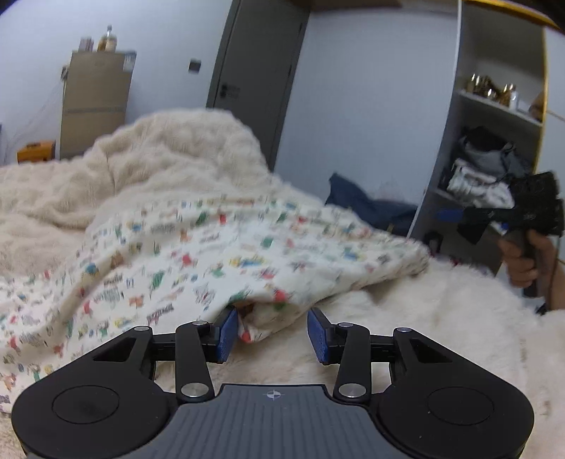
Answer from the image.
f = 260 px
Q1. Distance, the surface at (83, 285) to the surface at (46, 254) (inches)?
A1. 7.6 inches

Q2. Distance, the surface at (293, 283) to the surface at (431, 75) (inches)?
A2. 75.5 inches

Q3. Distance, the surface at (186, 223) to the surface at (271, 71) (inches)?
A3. 87.8 inches

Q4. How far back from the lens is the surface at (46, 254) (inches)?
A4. 12.1 inches

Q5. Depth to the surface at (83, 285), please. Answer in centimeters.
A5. 21.8 centimeters

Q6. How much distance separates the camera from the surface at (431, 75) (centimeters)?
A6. 126.3 centimeters

